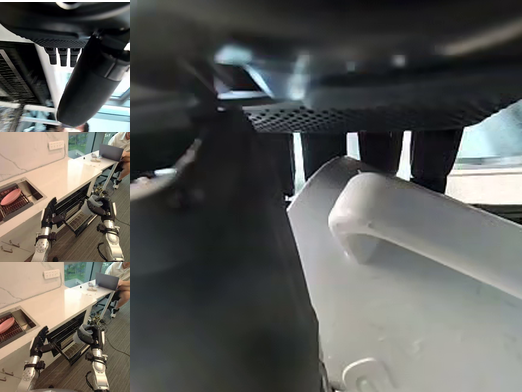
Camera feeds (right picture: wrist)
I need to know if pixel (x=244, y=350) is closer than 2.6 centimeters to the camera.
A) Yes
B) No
B
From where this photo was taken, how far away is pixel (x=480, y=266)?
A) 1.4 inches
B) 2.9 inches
B
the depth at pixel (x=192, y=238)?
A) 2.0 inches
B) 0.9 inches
A
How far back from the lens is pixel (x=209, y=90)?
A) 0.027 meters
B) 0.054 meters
B
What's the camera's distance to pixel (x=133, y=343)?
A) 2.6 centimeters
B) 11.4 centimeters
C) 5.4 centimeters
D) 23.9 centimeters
C
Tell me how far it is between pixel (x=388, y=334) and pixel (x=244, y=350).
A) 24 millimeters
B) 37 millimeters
B
